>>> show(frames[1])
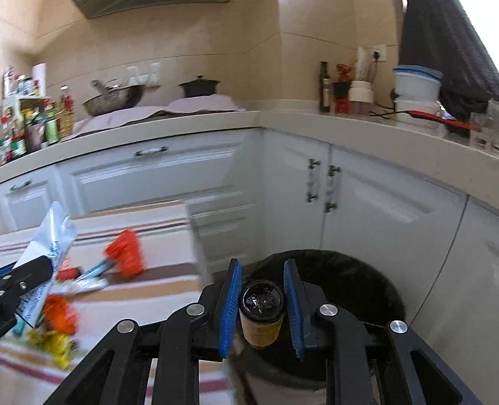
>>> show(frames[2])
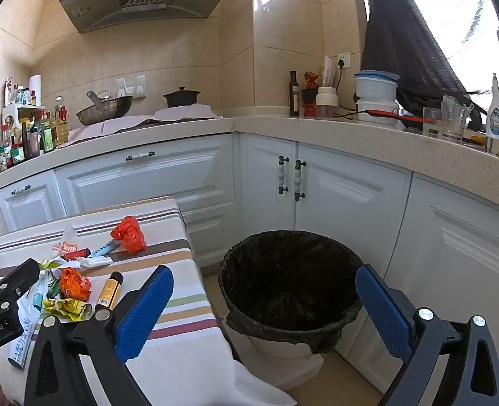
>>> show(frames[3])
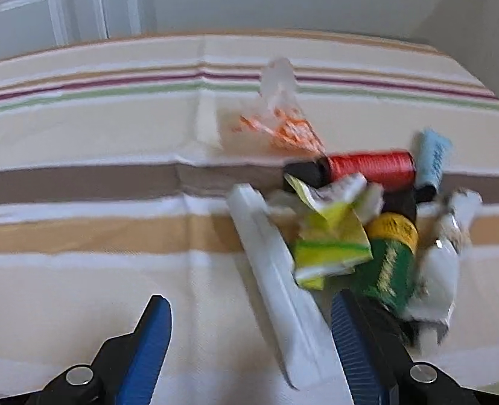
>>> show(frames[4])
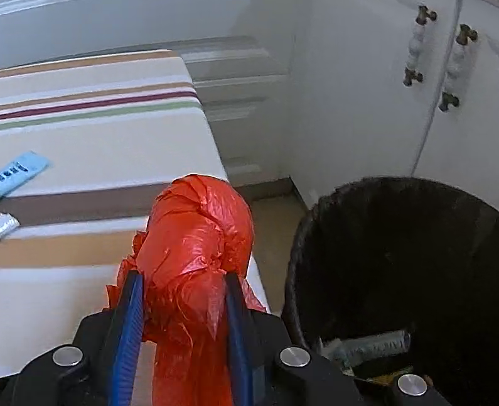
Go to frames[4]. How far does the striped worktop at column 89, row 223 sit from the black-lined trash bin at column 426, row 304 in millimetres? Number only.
374
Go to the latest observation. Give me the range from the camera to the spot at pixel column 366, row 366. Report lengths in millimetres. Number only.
405
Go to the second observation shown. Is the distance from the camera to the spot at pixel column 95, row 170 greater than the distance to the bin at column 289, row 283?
Yep.
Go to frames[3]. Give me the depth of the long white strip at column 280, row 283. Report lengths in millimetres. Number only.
148
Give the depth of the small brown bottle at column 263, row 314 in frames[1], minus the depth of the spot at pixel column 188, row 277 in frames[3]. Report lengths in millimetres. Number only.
-63
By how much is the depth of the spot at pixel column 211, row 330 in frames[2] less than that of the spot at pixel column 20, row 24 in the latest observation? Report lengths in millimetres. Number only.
382
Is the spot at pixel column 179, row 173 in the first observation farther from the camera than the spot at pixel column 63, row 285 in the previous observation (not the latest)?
Yep.
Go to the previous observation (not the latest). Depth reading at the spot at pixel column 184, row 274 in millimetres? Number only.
159
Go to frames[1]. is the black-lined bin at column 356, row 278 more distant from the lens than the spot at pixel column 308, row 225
Nope.
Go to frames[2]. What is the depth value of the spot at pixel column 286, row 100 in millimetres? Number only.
1024
